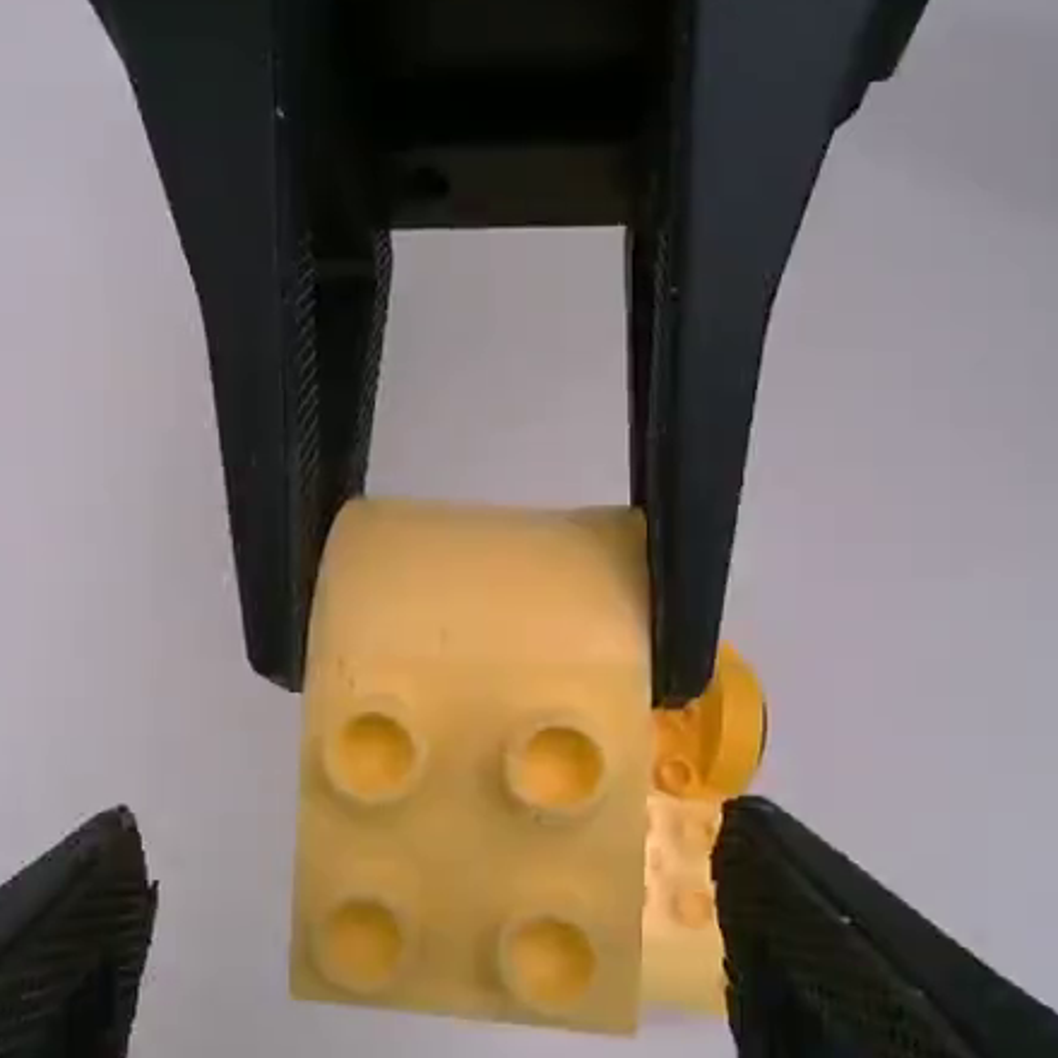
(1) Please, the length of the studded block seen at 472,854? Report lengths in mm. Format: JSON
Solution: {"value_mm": 49}
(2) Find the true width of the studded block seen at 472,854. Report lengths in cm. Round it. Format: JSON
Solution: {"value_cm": 3}
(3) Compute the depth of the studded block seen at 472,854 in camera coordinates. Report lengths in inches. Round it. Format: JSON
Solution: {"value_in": 3}
